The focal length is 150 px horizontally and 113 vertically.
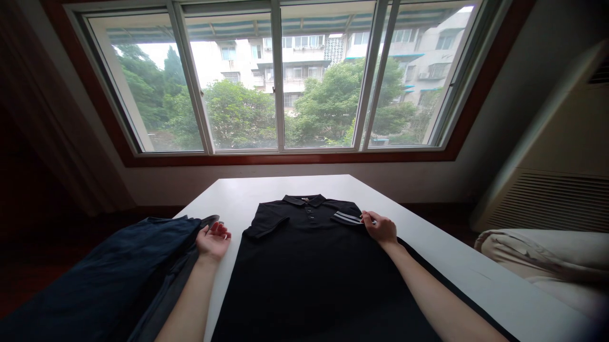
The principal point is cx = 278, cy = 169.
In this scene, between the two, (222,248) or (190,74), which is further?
(190,74)

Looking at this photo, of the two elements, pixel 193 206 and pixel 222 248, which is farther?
pixel 193 206

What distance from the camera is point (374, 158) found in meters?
1.538

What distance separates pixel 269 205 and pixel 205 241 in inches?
11.47

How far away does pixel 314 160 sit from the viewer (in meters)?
1.593

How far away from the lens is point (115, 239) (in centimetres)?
42.4

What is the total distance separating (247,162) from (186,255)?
132.8 cm

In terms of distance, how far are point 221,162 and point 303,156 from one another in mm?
900

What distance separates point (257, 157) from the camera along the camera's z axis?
154.5 cm

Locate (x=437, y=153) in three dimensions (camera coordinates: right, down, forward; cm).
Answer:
(163.8, -22.1, 152.5)

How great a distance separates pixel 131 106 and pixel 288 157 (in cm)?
167.0

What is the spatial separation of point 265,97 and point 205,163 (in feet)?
23.508

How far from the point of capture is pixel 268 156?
1.510 metres

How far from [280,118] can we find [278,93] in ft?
0.813

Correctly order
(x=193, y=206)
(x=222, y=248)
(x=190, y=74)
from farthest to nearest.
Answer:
(x=190, y=74), (x=193, y=206), (x=222, y=248)

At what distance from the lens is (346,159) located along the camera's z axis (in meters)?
1.535

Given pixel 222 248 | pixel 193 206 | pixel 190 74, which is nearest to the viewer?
pixel 222 248

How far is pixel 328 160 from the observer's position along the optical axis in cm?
157.3

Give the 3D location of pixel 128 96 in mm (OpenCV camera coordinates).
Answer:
(-1431, -942, 1418)

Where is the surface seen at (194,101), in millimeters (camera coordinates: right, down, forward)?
(-709, -782, 1263)

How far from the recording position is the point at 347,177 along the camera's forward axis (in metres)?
0.964

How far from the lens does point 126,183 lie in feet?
6.015
